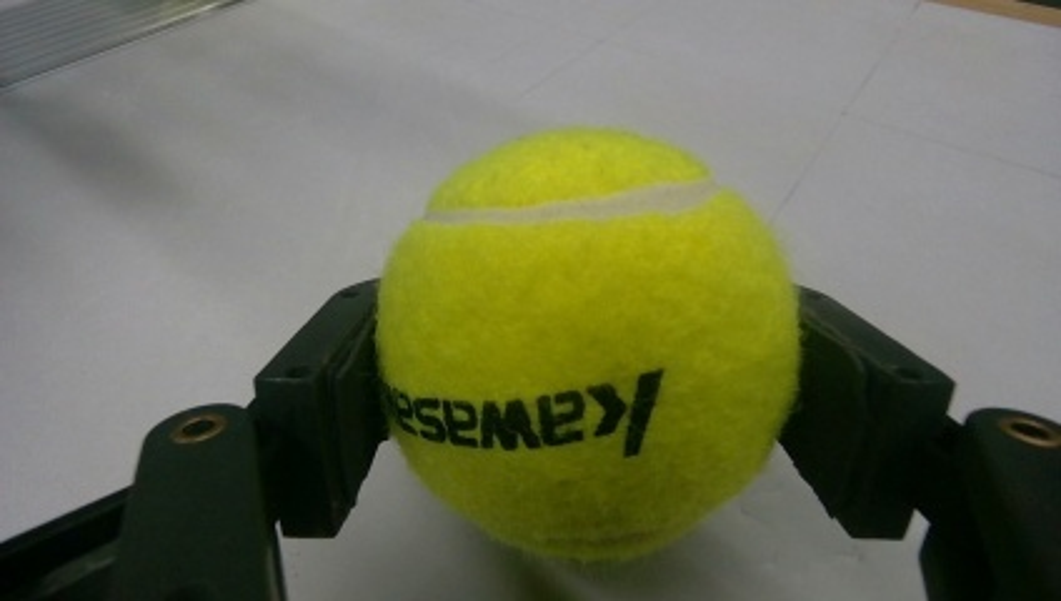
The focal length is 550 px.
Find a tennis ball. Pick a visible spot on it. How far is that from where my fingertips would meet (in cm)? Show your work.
Where the fingertips would meet: pixel (572, 332), depth ≈ 11.2 cm
Tennis ball: pixel (586, 339), depth ≈ 5.1 cm
Forward = object depth - fingertip depth = 5.1 - 11.2 = -6.1 cm
Right of the fingertips ≈ -0.3 cm
Down from the fingertips ≈ -0.3 cm
Straight-line distance = sqrt(forward^2 + right^2 + down^2) = sqrt((-6.1)^2 + (-0.3)^2 + (-0.3)^2) = 6.1 cm
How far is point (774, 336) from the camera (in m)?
0.059
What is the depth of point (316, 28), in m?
0.286
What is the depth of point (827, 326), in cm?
7.6
